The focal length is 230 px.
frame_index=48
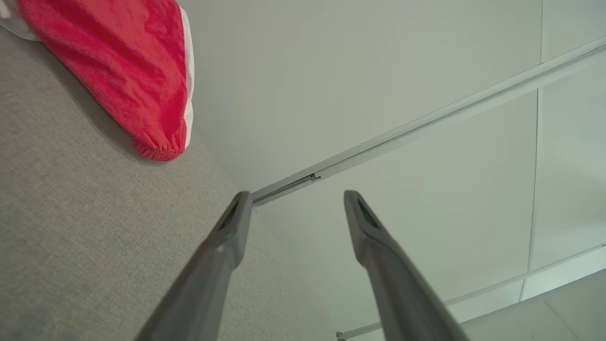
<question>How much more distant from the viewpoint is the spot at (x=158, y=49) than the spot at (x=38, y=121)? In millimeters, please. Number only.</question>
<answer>97</answer>
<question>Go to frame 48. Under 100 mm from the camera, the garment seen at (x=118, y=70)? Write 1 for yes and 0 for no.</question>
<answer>0</answer>
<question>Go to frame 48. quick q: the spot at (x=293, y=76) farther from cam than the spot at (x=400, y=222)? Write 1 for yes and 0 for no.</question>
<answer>0</answer>
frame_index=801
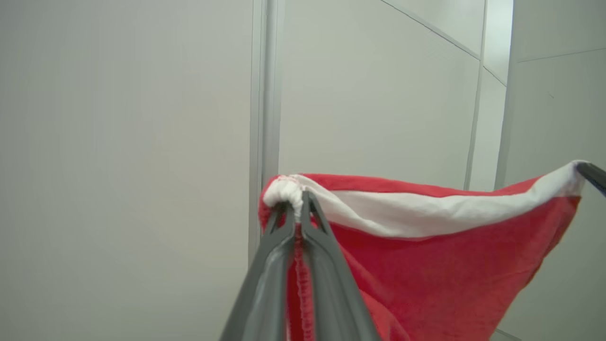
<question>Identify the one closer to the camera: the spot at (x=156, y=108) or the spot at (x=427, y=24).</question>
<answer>spot at (x=156, y=108)</answer>
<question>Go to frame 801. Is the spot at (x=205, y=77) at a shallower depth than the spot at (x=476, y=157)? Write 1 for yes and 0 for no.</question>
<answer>1</answer>
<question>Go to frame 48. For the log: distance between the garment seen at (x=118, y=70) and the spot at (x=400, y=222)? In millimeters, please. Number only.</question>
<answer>937</answer>
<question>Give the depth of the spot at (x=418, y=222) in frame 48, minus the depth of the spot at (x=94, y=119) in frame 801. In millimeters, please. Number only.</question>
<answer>586</answer>
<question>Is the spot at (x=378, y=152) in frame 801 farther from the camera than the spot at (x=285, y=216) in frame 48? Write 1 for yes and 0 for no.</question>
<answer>0</answer>
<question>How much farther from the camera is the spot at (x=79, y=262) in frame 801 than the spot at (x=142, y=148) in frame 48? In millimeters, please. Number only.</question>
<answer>103</answer>
